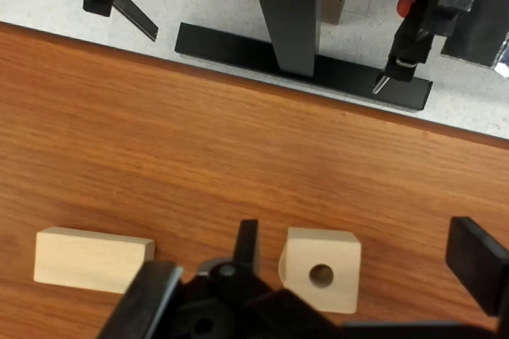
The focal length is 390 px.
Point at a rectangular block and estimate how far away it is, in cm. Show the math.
Position in the image: (85, 259)
Opposite edges: (89, 288), (96, 232)
Size in the image = √((96 - 89)² + (288 - 232)²) = 56 px
Physical size ≈ 3.0 cm
Distance from the camera = focal length · physical size / size in the image = 390 · 3.0 / 56 = 20.9 cm
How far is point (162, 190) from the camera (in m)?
0.221
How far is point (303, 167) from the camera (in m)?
0.215
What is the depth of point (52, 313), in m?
0.230
